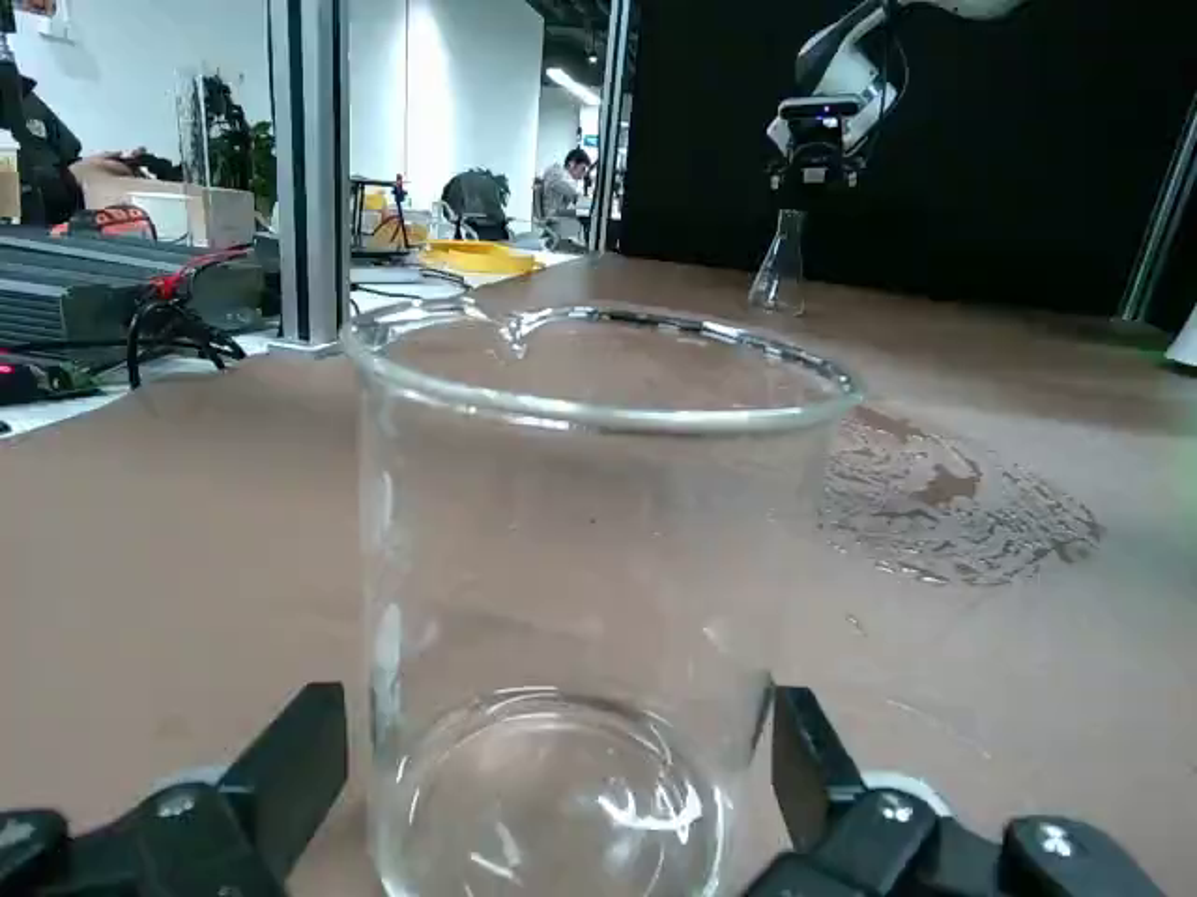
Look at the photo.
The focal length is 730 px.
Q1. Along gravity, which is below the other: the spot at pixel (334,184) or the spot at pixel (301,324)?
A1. The spot at pixel (301,324)

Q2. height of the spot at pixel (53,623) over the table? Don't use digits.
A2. Zero centimetres

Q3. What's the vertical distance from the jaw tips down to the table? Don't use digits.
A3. Four centimetres

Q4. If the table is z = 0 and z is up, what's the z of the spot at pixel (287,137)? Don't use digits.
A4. Sixteen centimetres

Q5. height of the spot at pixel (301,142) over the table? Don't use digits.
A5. Fifteen centimetres

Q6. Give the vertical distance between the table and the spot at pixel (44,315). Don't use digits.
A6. Four centimetres

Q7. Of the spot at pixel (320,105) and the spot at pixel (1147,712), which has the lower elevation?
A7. The spot at pixel (1147,712)

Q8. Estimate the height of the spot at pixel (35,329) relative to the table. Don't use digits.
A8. Three centimetres

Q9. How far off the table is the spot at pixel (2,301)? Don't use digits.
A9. Four centimetres

